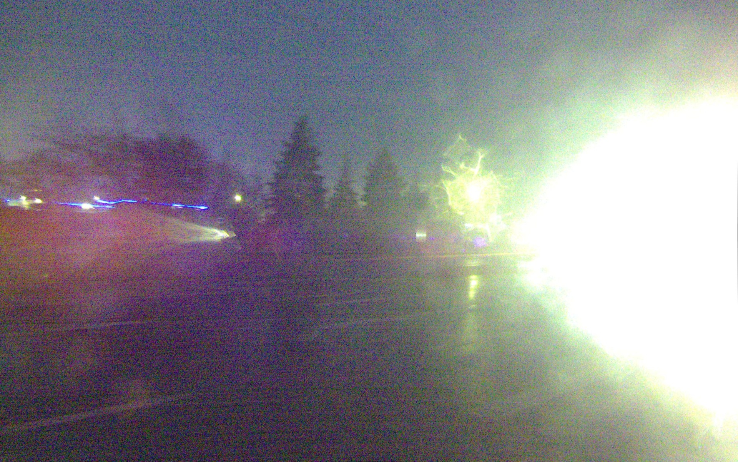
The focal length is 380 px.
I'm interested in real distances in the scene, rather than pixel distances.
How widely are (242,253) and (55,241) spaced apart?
8664 mm

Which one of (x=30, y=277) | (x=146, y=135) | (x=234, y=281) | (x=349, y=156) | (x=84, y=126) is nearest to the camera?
(x=234, y=281)

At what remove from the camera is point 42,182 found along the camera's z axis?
701 inches

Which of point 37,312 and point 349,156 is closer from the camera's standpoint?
point 37,312

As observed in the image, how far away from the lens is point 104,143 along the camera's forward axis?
67.8 feet

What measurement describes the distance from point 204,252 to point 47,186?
27.5ft

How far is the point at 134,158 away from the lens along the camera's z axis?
2016 cm

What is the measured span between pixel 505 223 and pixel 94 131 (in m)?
36.7

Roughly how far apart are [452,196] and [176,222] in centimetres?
2821

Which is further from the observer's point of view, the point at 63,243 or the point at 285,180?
the point at 285,180

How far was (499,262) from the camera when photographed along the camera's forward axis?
54.7 ft

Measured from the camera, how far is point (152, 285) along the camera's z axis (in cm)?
997

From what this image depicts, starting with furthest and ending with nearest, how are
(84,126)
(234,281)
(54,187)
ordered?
(84,126) → (54,187) → (234,281)

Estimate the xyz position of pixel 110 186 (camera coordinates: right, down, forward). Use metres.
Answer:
(-13.60, -2.34, 19.68)

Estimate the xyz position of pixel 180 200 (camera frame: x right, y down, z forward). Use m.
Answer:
(-11.11, -1.85, 21.95)

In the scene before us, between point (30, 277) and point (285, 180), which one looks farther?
point (285, 180)

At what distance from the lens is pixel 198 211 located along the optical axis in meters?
22.4

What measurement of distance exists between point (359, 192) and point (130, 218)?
2395cm

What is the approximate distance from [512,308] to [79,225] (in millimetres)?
20924

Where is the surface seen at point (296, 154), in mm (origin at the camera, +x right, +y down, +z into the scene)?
(-6896, -6870, 34407)

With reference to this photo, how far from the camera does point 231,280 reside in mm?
11074

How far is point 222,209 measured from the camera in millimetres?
23233

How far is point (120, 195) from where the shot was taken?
1966 cm
